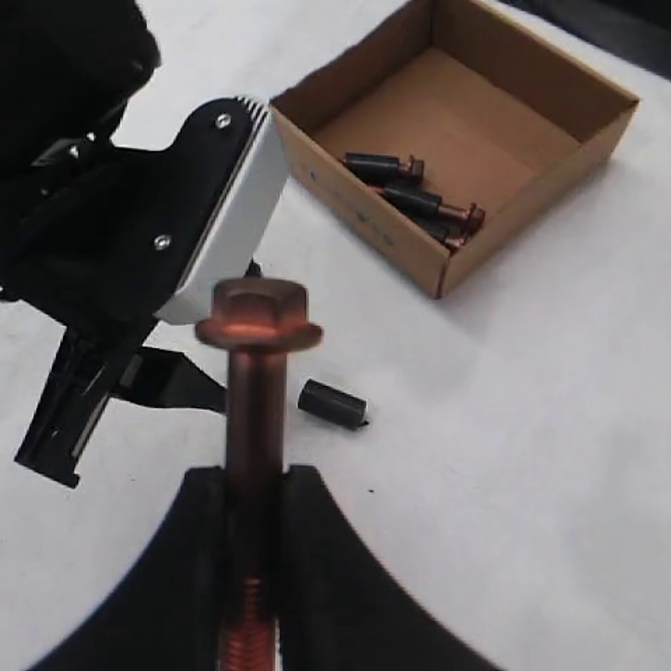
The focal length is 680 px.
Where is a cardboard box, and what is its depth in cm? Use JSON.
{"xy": [448, 84], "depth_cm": 44.8}
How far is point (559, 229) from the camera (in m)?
0.403
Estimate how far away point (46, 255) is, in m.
0.187
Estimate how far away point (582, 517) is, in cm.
33.8
